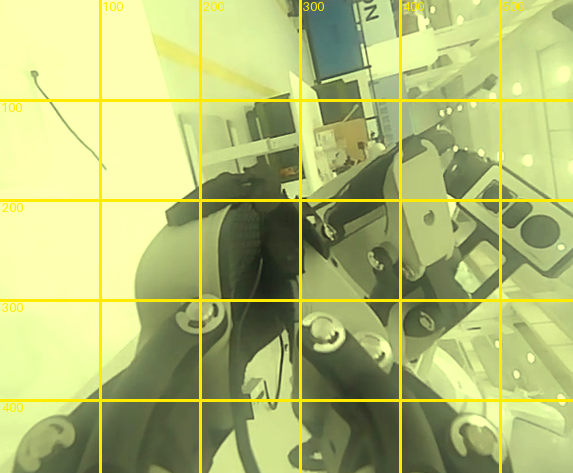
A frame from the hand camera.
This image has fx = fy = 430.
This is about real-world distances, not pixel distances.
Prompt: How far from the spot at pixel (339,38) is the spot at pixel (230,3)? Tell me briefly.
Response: Close to 9.7 feet.

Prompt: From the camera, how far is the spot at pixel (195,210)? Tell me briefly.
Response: Close to 0.4 feet.

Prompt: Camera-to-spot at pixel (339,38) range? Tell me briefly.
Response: Around 19.0 feet.

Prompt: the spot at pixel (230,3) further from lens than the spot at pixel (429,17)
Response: No

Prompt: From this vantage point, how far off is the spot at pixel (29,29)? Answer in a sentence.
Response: It's about 1.1 feet away.

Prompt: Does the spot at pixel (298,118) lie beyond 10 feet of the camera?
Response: No

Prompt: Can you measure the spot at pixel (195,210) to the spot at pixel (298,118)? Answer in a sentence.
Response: It's about 5.9 feet.

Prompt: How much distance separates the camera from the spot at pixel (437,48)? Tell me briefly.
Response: About 19.5 feet from the camera.

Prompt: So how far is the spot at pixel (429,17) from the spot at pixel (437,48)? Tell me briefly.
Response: Roughly 1.5 feet in a straight line.

